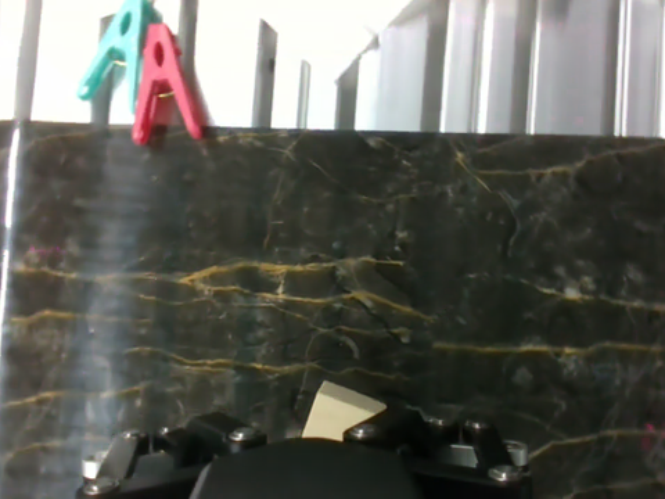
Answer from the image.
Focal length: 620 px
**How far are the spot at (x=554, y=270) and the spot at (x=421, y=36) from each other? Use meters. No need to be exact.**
0.12 m

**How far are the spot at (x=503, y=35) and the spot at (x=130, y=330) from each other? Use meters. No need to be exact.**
0.22 m

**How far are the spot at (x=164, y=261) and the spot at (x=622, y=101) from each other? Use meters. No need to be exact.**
0.22 m

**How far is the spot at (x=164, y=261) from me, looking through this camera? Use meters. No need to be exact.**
0.29 m

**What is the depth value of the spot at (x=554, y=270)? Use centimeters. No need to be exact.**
28 cm

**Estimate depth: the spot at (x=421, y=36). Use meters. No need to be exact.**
0.29 m

